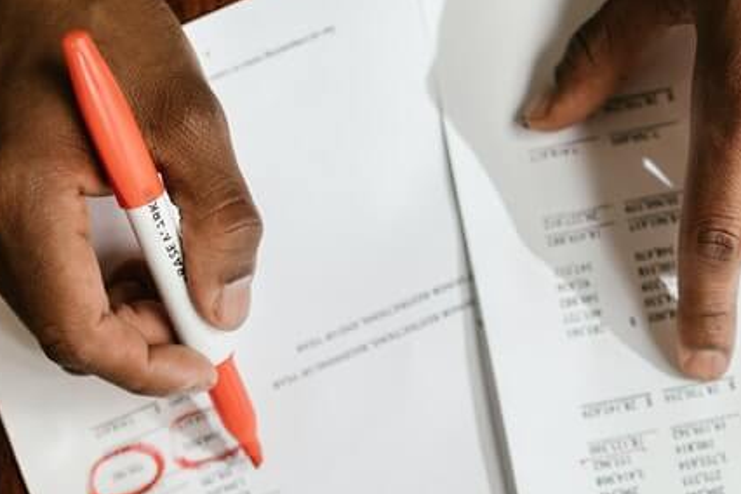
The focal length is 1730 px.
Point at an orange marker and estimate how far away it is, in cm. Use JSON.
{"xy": [155, 228], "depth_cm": 51.9}
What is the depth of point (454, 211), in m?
0.567
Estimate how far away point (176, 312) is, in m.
0.538
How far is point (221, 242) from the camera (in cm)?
53.4
